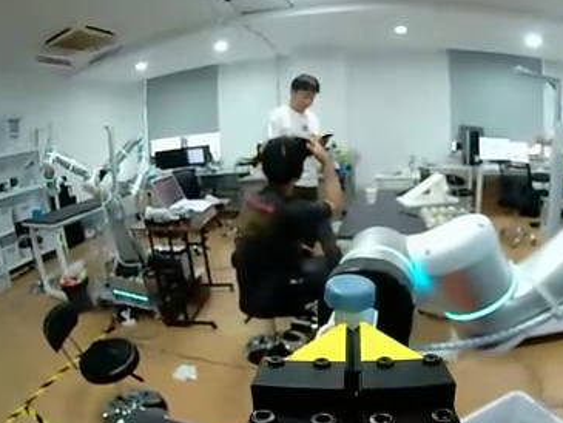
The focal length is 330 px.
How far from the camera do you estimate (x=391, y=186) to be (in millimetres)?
3106

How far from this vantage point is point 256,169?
13.633 ft

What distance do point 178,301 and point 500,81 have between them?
520.0 centimetres

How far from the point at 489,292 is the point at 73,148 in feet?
17.470

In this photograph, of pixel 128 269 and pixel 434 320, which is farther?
pixel 128 269

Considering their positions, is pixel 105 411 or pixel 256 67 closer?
pixel 105 411

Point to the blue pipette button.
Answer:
[350, 292]

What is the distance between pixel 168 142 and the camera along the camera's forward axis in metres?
5.625

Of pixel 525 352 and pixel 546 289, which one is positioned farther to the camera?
pixel 525 352

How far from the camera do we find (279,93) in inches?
194.51

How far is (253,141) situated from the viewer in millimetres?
5211

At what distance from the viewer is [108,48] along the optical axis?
11.496 ft

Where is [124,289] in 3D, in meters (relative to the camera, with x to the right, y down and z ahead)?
(-1.239, 0.588, 2.282)

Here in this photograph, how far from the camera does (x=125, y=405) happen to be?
1293 millimetres

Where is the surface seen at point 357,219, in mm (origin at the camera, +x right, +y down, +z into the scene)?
(389, 45, 1661)

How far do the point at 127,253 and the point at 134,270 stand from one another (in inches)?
8.01

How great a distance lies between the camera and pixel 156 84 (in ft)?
17.996

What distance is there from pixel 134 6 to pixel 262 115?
287.4 cm
